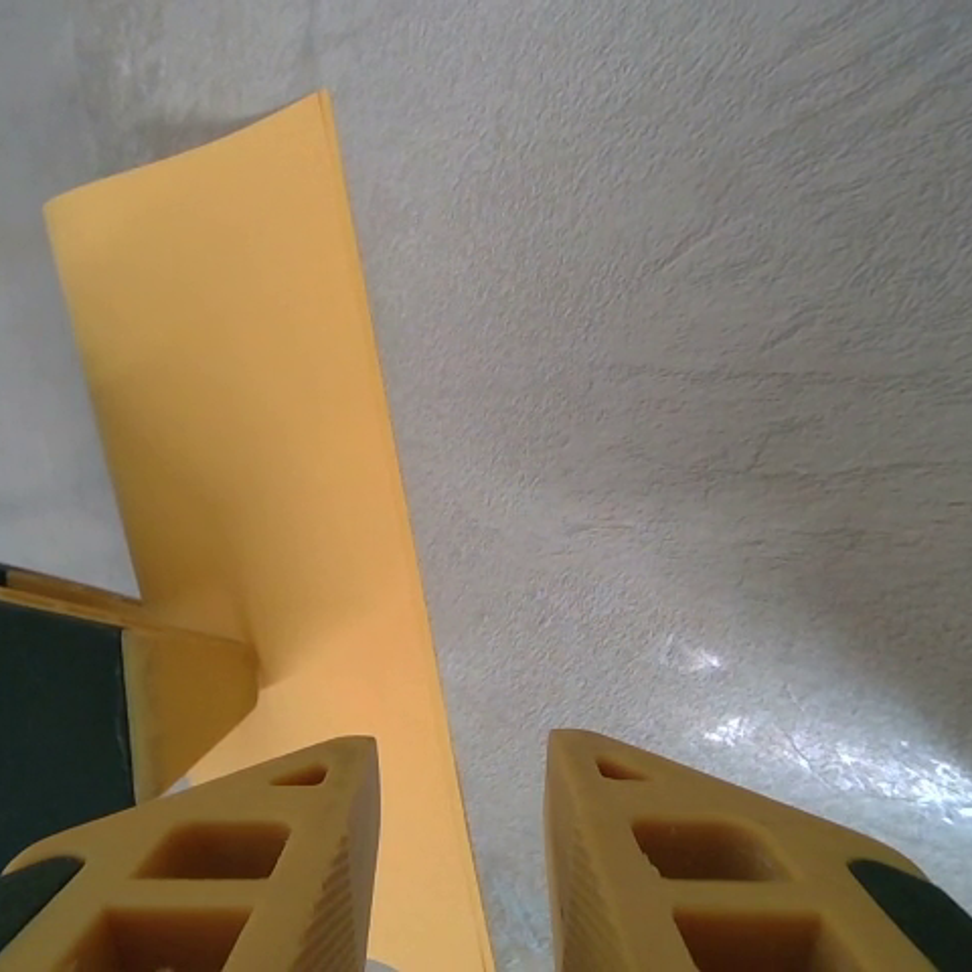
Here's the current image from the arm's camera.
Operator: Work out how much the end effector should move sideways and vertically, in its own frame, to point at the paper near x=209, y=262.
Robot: left 2.4 in; up 1.4 in
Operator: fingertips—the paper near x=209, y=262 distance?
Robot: approx. 5.4 in
